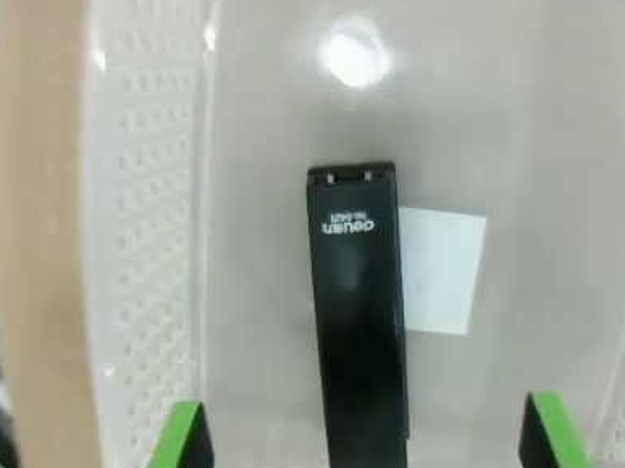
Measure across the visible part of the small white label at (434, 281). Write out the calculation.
Actual size ≈ 4.9 cm
Edges: (429, 331), (443, 212)
Size in pixels = √((443 - 429)² + (331 - 212)²) = 120 px
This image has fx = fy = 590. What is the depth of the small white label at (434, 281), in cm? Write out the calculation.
Depth = focal length · actual size / size in pixels = 590 · 4.9 / 120 = 24.1 cm
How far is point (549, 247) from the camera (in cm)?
22.6
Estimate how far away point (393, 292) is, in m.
0.19
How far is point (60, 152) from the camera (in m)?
0.22
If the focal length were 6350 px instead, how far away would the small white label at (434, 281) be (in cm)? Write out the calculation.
Depth = focal length · actual size / size in pixels = 6350 · 4.9 / 120 = 259.3 cm
